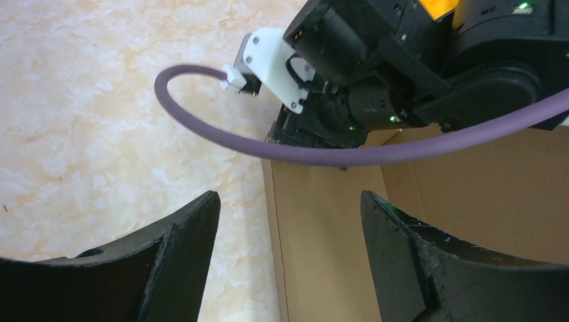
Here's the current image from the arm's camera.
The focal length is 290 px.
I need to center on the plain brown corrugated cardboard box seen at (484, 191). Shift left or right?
Easy: right.
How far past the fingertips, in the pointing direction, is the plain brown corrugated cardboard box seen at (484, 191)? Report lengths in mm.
88 mm forward.
